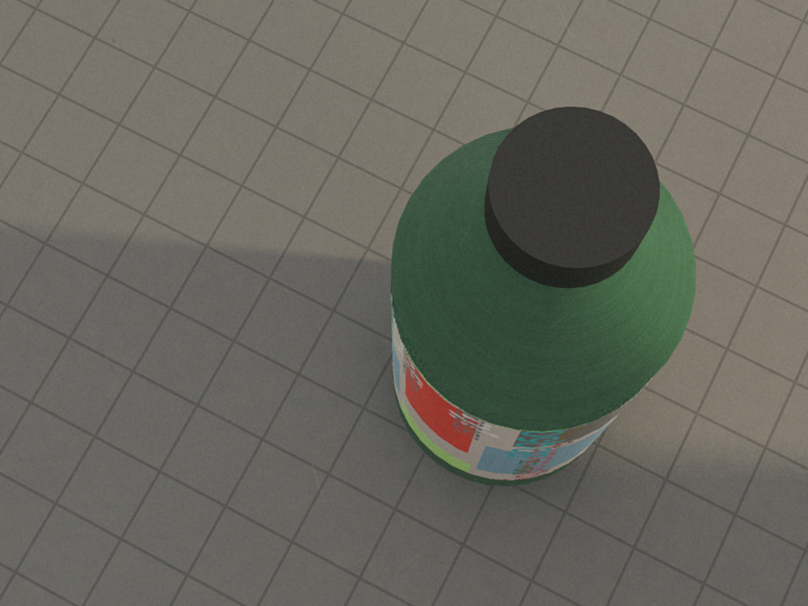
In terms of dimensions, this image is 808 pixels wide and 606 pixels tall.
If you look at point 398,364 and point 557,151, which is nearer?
point 557,151

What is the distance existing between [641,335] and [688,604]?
0.460ft

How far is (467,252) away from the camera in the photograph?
0.252 meters

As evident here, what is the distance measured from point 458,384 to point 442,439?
0.233 feet

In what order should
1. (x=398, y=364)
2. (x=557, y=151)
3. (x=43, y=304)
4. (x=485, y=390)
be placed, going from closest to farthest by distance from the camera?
(x=557, y=151) → (x=485, y=390) → (x=398, y=364) → (x=43, y=304)

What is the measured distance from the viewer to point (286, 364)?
0.389 meters

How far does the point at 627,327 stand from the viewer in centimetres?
25.5

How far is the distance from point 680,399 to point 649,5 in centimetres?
12.9

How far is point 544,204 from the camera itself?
227 millimetres

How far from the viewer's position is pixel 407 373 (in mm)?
309

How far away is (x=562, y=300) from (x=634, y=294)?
0.017m

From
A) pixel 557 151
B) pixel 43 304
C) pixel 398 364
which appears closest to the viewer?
pixel 557 151

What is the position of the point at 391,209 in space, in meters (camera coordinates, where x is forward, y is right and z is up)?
(0.401, -0.004, 0.029)

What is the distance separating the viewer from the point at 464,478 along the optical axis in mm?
380

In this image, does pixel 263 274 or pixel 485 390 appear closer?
pixel 485 390

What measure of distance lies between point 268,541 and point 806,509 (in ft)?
0.512

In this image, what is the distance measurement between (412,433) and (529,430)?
0.319ft

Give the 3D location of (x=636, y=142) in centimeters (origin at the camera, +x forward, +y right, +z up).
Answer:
(23.0, 4.1, 2.8)

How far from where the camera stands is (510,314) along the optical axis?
0.819ft

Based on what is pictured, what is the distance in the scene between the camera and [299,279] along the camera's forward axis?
395 millimetres

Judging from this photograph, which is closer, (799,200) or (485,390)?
(485,390)

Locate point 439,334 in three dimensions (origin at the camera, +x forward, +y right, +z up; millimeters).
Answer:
(265, 7, -6)

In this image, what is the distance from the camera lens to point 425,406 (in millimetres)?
315
